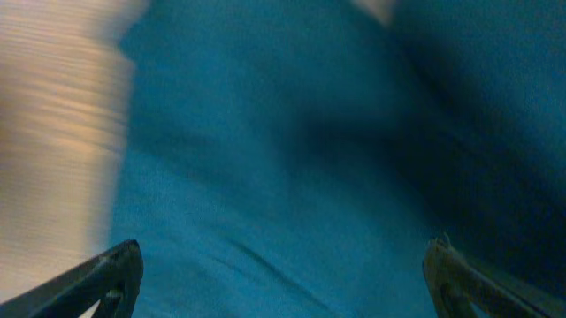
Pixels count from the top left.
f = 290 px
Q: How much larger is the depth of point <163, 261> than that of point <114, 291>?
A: Approximately 15.7 centimetres.
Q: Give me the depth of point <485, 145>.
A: Approximately 24.1 centimetres.
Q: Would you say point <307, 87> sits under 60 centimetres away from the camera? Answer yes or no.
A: Yes.
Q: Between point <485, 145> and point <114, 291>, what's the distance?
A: Approximately 27.7 centimetres.
